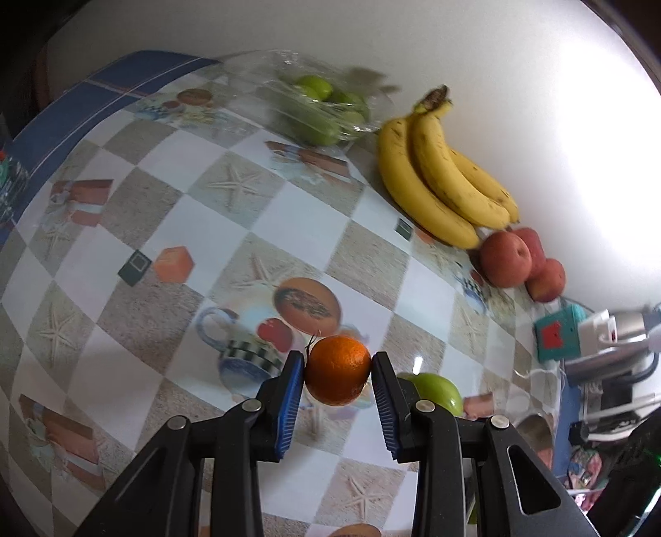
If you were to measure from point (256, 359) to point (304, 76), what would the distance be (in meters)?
0.34

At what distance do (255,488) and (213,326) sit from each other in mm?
127

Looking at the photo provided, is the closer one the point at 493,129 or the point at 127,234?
the point at 127,234

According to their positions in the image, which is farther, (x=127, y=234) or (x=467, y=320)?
(x=467, y=320)

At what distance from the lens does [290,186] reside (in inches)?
8.29

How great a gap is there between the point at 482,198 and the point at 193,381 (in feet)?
1.02

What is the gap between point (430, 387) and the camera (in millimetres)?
172

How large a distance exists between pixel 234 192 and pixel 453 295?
0.763 ft

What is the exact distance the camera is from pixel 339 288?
0.20 meters

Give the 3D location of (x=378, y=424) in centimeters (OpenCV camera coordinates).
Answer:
(3.4, 10.3, 17.5)

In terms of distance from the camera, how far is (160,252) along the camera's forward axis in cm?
15.2

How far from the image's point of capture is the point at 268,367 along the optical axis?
0.523 feet

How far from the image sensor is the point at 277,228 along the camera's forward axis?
19.4cm

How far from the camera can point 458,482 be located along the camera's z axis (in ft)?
0.14

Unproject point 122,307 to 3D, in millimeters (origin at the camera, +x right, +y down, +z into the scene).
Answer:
(-146, 12, 130)

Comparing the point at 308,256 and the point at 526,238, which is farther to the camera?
the point at 526,238

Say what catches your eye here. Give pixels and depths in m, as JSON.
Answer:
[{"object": "green fruit", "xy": [440, 393], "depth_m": 0.167}]

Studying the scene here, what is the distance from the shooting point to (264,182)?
0.20 m
